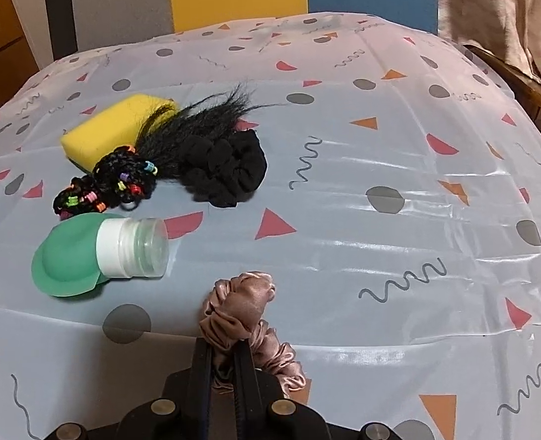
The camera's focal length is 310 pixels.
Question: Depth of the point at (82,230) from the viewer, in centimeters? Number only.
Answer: 15.5

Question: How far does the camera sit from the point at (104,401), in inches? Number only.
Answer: 4.6

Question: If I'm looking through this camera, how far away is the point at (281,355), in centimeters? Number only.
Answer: 12.0

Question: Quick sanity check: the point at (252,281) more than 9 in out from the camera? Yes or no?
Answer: no

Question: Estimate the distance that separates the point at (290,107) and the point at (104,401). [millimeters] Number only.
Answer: 307

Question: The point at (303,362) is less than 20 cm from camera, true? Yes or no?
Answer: yes

